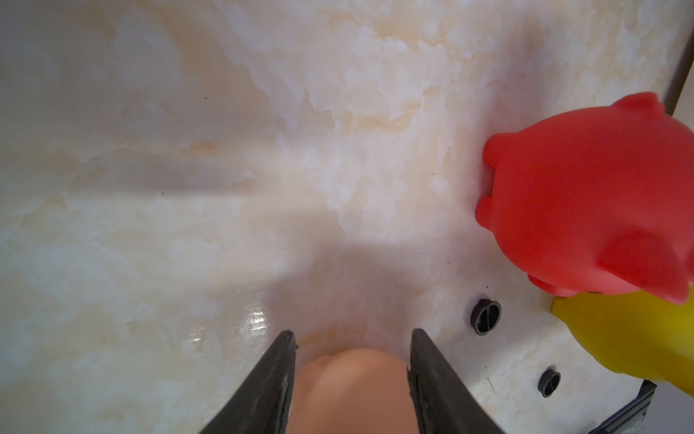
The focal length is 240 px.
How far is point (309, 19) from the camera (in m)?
0.127
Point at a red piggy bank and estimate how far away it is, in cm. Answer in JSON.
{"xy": [586, 213], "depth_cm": 13.4}
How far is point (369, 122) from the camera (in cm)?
15.3
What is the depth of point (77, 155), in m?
0.105
